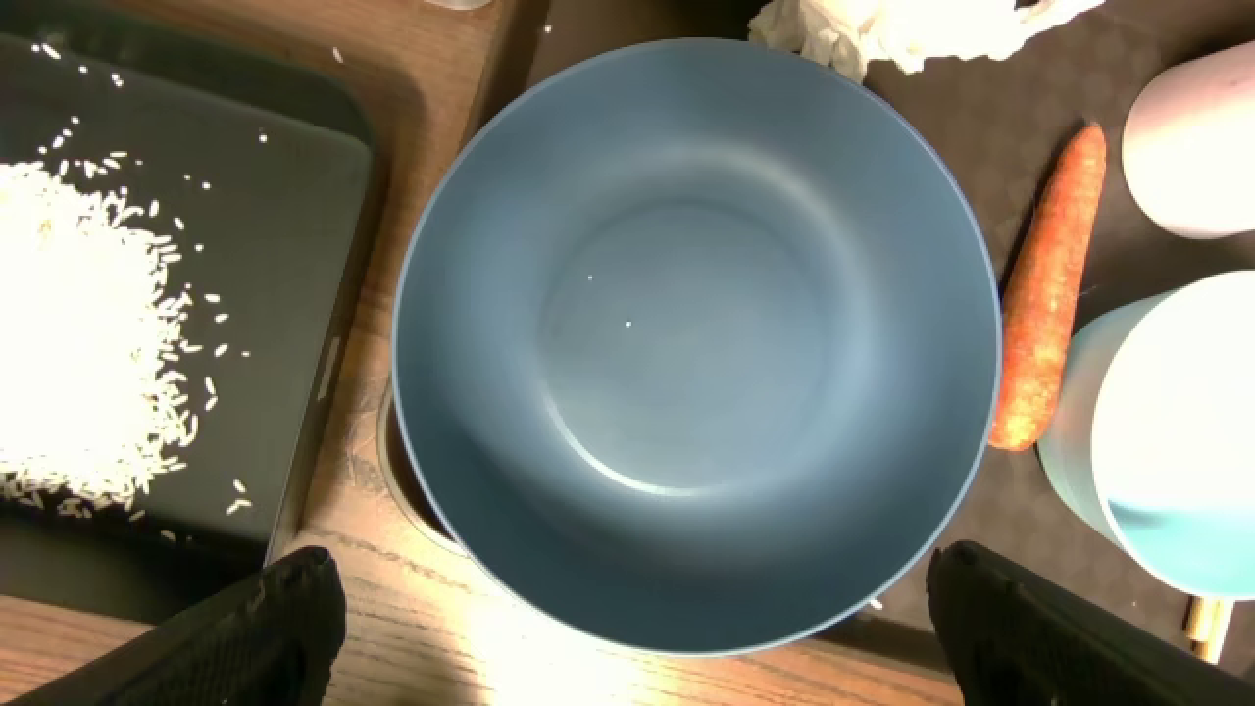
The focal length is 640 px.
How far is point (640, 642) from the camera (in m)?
0.209
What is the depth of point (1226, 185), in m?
0.238
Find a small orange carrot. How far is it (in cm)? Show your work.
Position in the image: (1040, 304)
Endpoints: (1010, 450), (1075, 135)
Span in the image = sqrt((1075 - 1010)^2 + (450 - 135)^2) = 322 px
Real span ≈ 12.9 cm
Distance from the camera = focal length * real span / span in the image = 640 * 12.9 / 322 = 25.6 cm
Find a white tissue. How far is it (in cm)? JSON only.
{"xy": [848, 32], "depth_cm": 23.5}
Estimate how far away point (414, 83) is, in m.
0.243
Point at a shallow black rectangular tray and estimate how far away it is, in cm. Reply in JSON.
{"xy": [281, 216], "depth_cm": 23.8}
